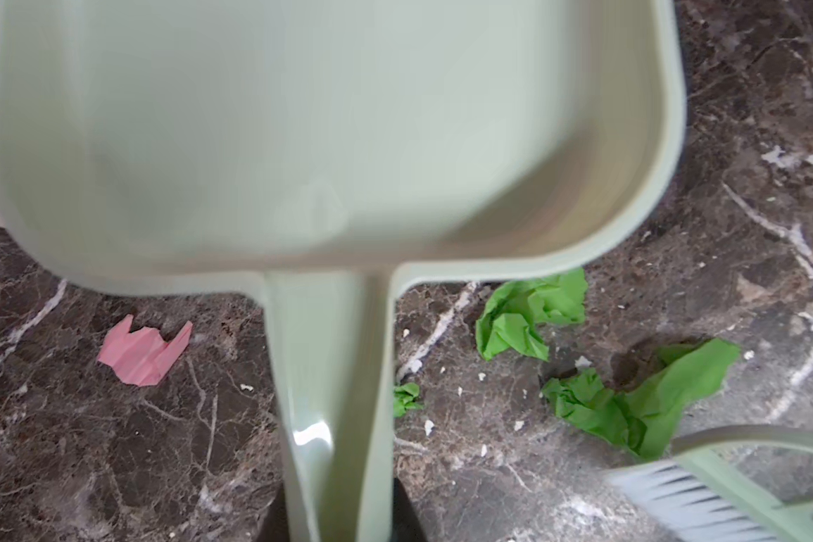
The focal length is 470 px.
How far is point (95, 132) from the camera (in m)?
0.105
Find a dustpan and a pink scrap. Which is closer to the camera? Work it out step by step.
Dustpan: at (337, 75), depth ≈ 10.6 cm
Pink scrap: at (140, 357), depth ≈ 34.4 cm
Comparison: 10.6 < 34.4
Answer: dustpan
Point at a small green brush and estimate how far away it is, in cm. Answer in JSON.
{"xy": [759, 536], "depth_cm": 19.6}
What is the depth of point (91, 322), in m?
0.370
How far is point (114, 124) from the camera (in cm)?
10.6
